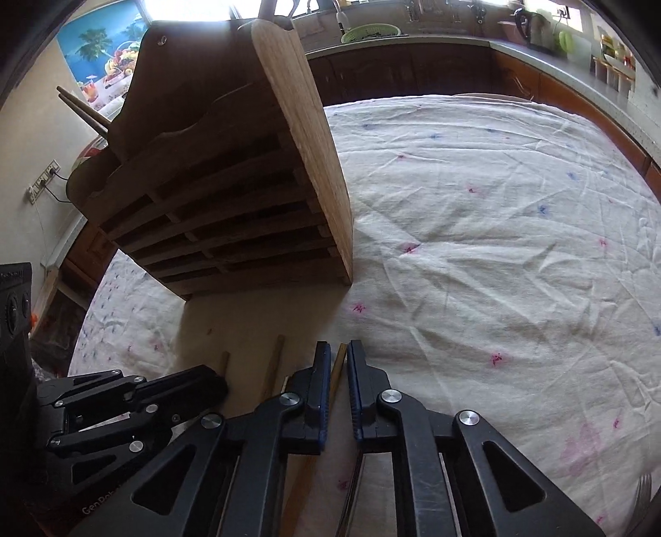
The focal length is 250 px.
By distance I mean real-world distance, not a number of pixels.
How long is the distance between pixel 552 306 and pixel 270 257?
0.524ft

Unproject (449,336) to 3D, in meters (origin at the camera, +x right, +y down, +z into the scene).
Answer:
(0.056, 0.026, 0.115)

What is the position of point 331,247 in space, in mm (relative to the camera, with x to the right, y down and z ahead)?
(-2, -17, 122)

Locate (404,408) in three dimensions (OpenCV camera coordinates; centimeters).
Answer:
(2.2, 4.0, 7.3)

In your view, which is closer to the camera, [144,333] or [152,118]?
[152,118]

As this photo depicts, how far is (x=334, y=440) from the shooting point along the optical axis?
0.338ft

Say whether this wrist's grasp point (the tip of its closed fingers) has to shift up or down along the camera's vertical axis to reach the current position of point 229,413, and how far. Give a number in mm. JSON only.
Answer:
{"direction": "down", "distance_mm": 37}

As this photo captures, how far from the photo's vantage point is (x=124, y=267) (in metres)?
0.25

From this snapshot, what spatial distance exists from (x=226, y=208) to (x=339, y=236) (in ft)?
0.19

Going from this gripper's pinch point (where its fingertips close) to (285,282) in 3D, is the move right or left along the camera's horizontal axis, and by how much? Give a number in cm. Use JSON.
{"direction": "left", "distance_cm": 3.1}

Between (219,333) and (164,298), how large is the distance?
0.09m

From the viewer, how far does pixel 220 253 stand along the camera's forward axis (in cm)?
12.9

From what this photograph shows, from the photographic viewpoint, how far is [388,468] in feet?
0.29

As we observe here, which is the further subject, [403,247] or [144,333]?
[144,333]

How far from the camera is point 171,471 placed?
1.75 inches

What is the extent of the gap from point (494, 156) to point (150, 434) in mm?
302

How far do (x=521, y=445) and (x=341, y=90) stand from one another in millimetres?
1283

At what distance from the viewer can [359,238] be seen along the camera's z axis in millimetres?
162

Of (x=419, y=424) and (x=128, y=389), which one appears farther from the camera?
(x=128, y=389)

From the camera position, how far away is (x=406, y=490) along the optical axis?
4.3 centimetres

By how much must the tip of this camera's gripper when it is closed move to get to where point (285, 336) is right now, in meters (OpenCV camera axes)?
(-0.029, -0.007, 0.010)

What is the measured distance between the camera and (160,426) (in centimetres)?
8.1

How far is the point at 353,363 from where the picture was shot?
0.10 metres

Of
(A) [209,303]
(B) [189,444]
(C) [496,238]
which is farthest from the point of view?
(A) [209,303]

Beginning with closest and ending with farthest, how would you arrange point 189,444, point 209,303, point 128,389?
point 189,444
point 128,389
point 209,303

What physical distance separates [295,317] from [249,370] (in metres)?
0.04

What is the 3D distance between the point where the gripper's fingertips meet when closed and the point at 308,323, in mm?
24
